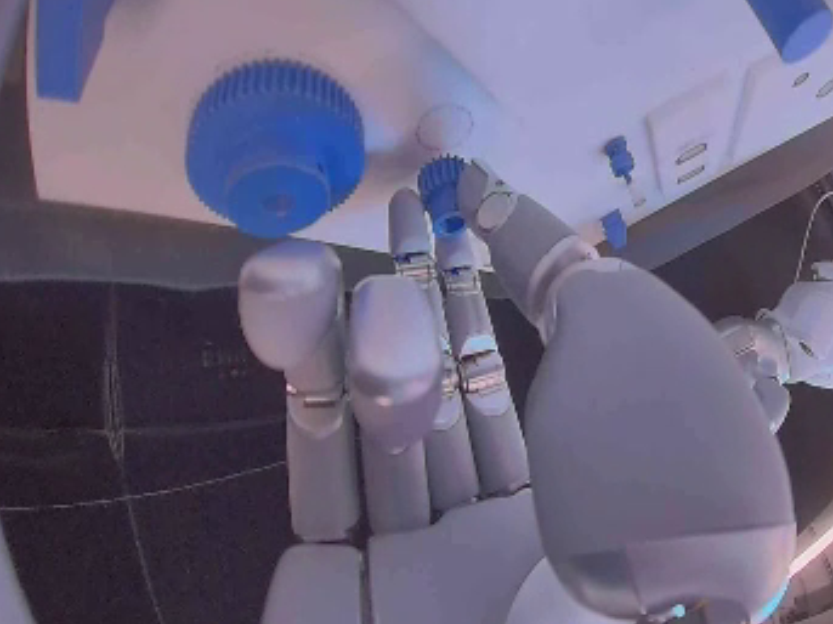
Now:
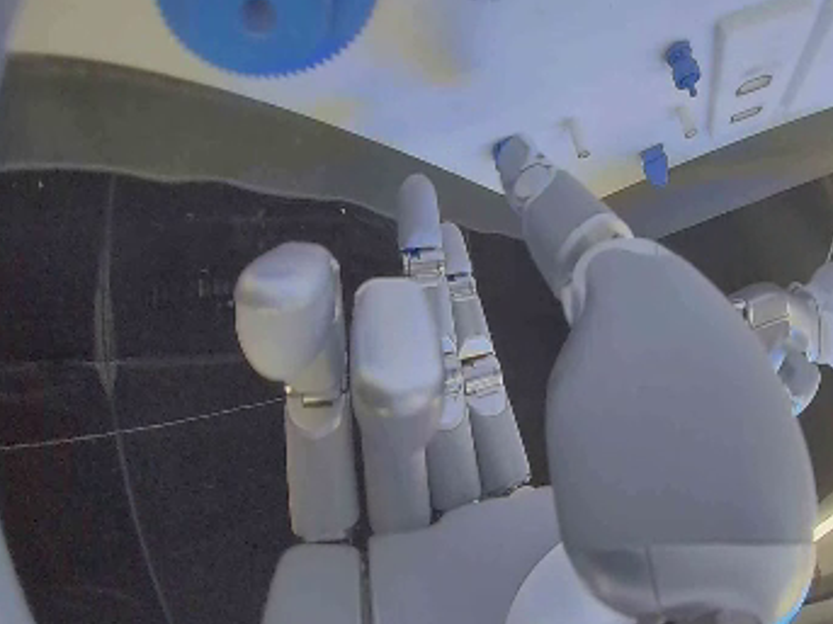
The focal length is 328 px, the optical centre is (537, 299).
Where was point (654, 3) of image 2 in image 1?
[585, 120]
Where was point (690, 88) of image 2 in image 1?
[626, 177]
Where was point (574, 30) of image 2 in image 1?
[520, 152]
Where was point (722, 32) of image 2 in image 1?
[651, 124]
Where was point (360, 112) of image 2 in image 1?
[354, 232]
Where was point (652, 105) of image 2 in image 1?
[600, 186]
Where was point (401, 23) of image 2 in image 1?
[382, 173]
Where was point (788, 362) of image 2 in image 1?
[758, 387]
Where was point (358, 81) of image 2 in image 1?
[351, 213]
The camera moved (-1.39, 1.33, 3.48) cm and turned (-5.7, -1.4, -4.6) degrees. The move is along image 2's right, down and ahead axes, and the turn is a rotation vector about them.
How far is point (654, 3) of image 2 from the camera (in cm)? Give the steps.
In image 1: (585, 120)
Lens distortion: too large to triangulate
Depth by eye ≈ 10.6 cm
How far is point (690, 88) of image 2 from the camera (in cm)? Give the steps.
In image 1: (626, 177)
Lens distortion: too large to triangulate
Depth by eye ≈ 13.5 cm
